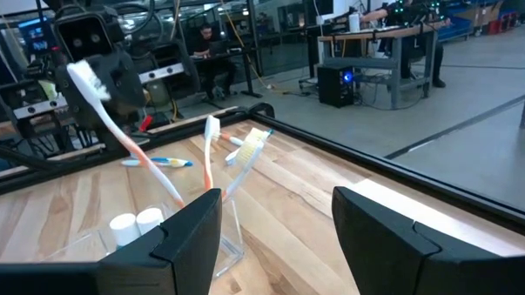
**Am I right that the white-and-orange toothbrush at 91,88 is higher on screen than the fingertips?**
Yes.

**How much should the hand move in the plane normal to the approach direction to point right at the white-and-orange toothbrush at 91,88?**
It's 13.5 cm left and 2.8 cm up.

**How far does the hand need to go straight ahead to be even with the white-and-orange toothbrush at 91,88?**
12.2 cm.

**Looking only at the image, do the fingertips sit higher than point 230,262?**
Yes.

